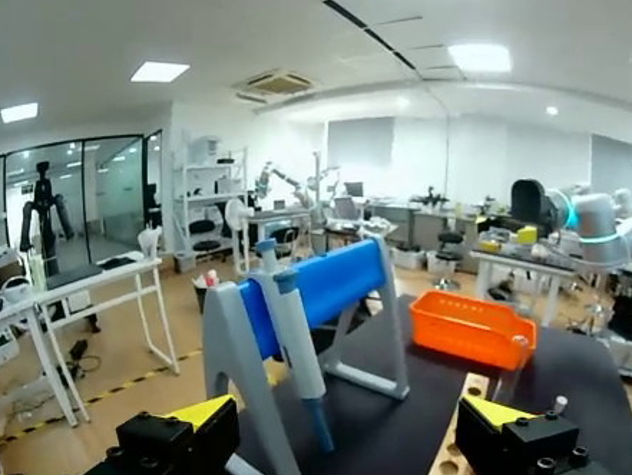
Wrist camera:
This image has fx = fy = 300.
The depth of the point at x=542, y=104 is 303 cm.
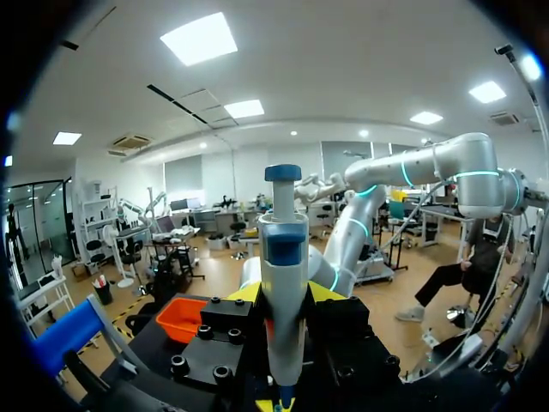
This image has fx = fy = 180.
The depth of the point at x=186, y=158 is 515 cm.
